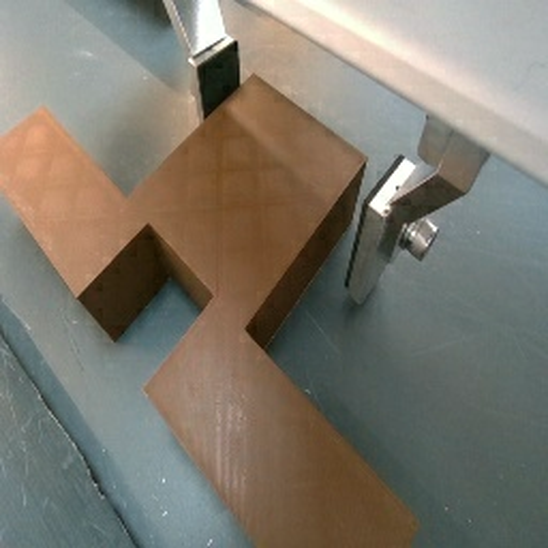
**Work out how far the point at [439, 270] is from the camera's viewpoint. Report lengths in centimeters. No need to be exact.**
It's about 14 cm away.

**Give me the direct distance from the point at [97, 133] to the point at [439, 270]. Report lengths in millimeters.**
Just about 180 mm.

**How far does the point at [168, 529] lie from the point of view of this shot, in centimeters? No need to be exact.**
About 11 cm.

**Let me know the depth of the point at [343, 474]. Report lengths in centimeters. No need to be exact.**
It's roughly 9 cm from the lens.

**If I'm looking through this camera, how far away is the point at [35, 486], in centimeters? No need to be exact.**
I'd estimate 10 cm.

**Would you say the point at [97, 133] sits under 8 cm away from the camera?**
Nope

